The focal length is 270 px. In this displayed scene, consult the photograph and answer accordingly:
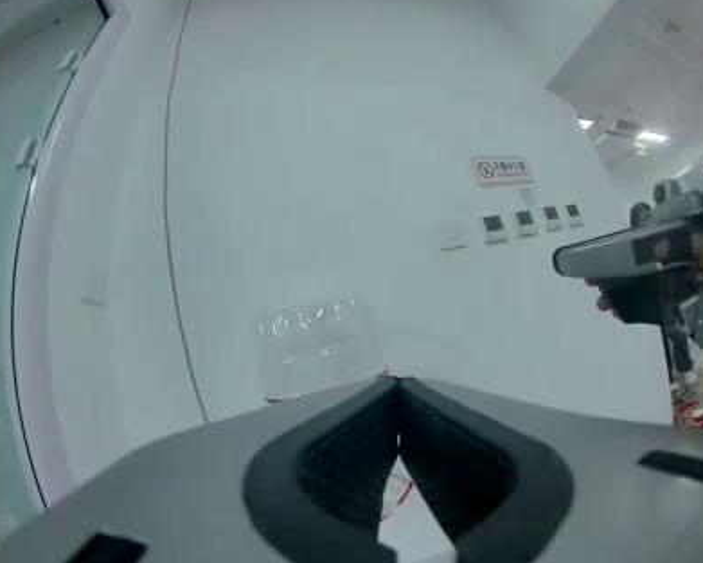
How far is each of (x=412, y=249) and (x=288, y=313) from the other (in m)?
0.429

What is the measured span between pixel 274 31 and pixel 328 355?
50.65 inches

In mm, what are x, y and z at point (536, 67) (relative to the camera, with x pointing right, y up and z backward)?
(976, 1142, -985)

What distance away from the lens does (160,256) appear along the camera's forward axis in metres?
0.684

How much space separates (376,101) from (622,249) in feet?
3.105

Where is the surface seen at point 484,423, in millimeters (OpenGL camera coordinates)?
(37, -42, -68)

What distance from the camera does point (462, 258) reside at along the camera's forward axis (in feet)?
2.498

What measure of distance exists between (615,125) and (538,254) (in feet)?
12.624

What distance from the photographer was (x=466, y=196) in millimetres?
797

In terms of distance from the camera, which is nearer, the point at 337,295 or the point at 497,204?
the point at 337,295

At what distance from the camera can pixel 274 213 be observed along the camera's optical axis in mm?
736

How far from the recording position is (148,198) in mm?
707

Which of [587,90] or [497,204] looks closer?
[497,204]

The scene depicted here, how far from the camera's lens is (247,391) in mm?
652

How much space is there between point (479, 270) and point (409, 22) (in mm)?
1251

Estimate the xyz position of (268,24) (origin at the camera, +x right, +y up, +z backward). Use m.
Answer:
(-0.405, 1.109, -0.880)

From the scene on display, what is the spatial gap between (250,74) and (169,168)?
0.459m

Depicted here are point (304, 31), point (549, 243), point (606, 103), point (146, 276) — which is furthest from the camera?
point (606, 103)

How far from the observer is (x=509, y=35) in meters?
1.036

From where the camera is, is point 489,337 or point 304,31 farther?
point 304,31

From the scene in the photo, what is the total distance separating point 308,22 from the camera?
89.9 cm

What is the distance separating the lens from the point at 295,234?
28.78 inches

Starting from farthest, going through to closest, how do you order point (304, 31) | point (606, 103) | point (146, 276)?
point (606, 103), point (304, 31), point (146, 276)
